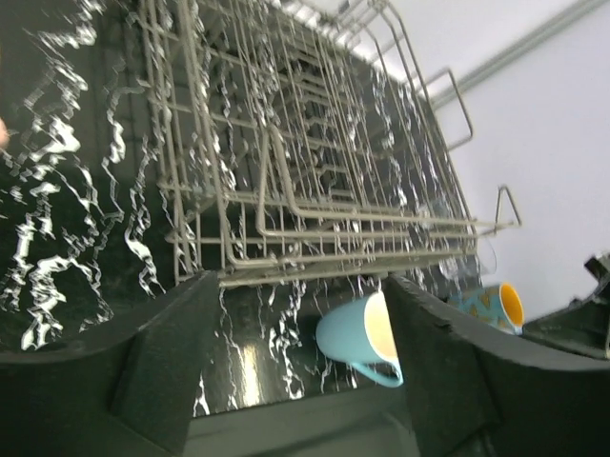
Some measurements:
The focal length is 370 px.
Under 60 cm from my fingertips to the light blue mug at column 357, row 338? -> Yes
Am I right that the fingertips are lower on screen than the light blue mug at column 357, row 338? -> No
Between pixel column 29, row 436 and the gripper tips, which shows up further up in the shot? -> The gripper tips
